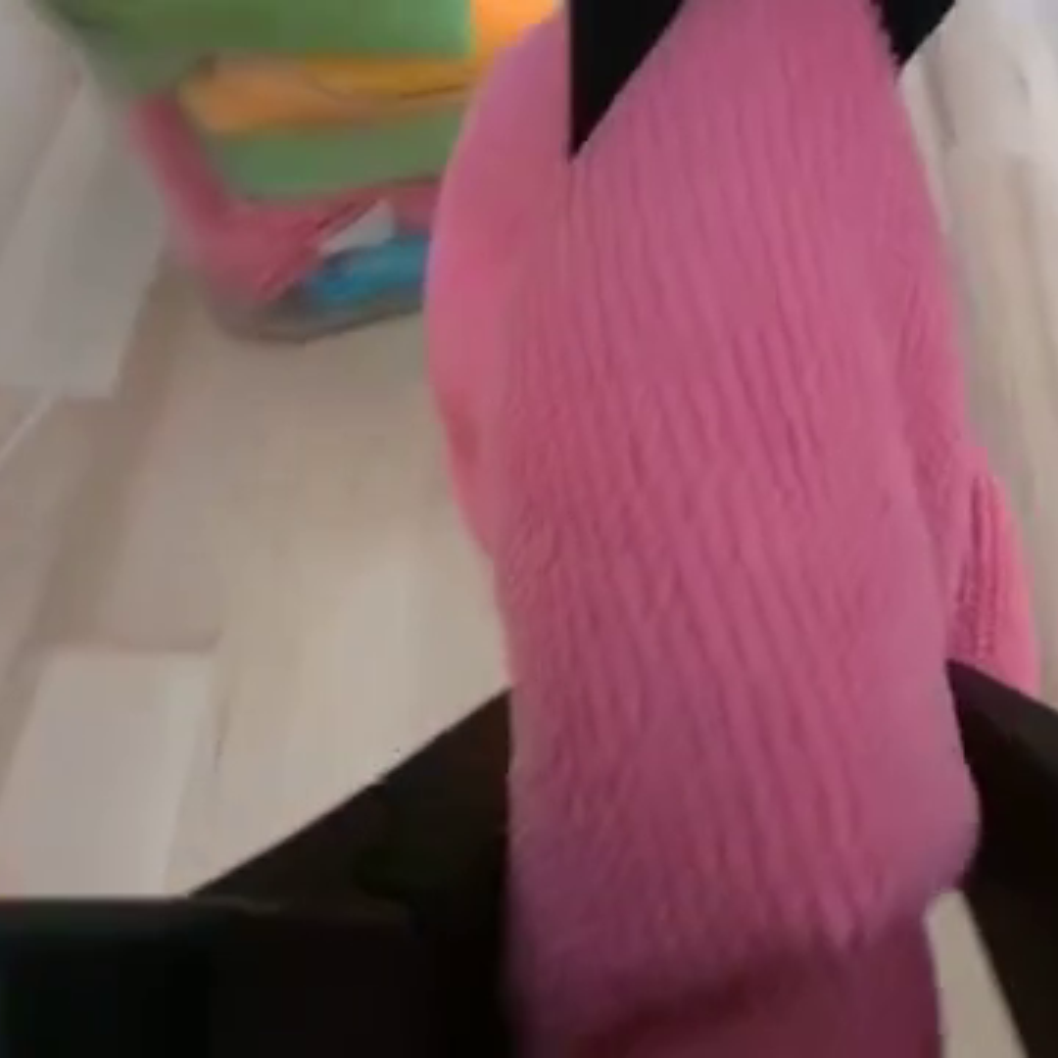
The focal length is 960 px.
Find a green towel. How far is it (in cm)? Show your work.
Position in the image: (124, 48)
Edges: (83, 47), (471, 47)
Span in pixels = 471 - 83 = 388 px
Real span ≈ 8.2 cm
Distance = focal length × real span / span in pixels = 960 × 8.2 / 388 = 20.3 cm
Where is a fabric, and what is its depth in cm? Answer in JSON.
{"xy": [254, 92], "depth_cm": 21.9}
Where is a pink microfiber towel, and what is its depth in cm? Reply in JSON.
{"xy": [730, 498], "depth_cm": 7.0}
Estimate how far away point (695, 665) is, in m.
0.069
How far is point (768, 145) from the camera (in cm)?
7.5
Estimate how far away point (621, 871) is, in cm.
6.8
